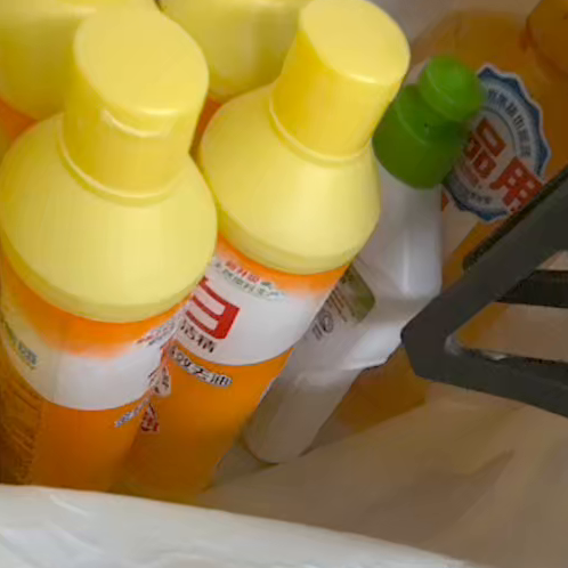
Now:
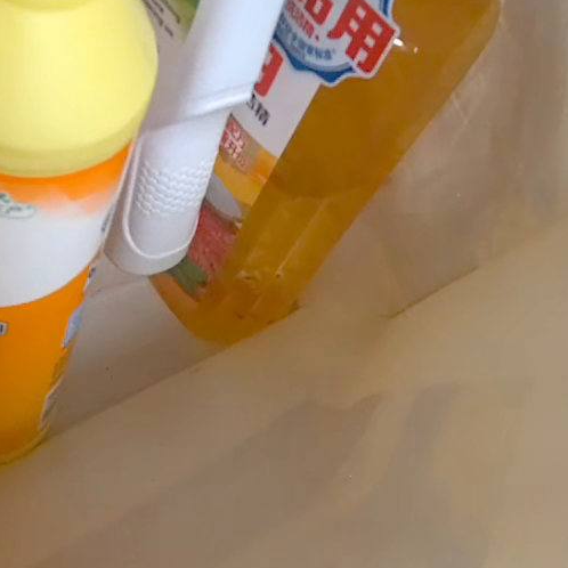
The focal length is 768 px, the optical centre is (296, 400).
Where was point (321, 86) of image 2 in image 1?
[478, 222]
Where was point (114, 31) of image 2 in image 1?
[362, 181]
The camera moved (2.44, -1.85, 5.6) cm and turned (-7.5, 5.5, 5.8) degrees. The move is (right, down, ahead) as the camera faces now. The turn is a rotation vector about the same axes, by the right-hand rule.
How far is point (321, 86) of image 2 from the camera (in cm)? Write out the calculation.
Same point in image 1: (478, 222)
Lens distortion: small, but non-square pixels can throw off triangulation
Depth by eye ≈ 22.7 cm
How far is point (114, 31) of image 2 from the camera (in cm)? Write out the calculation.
Same point in image 1: (362, 181)
Lens distortion: small, but non-square pixels can throw off triangulation
Depth by eye ≈ 13.9 cm
